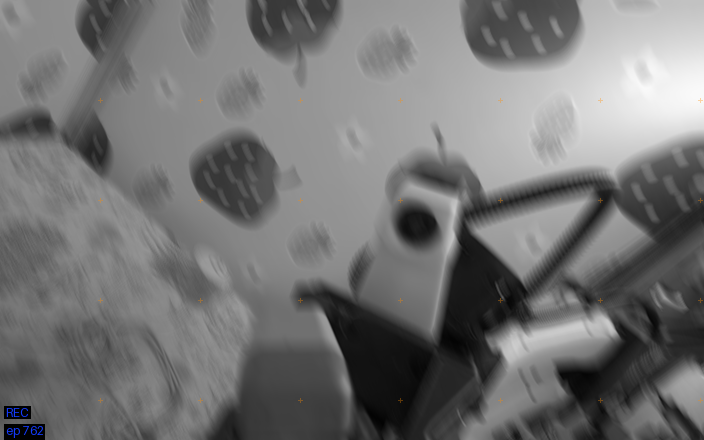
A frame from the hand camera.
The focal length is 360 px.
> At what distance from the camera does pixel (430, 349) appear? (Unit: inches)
7.6
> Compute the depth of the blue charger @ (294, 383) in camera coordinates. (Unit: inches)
3.2
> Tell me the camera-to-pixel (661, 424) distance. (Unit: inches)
30.4
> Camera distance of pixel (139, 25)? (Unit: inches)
25.4
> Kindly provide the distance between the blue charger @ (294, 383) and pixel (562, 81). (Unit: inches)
28.8
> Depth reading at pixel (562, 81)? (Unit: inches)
26.2
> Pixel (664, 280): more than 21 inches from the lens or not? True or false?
true
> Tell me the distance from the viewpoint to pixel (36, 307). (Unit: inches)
14.3
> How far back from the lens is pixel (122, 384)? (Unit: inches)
15.0
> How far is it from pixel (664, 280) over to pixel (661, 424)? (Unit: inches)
10.3
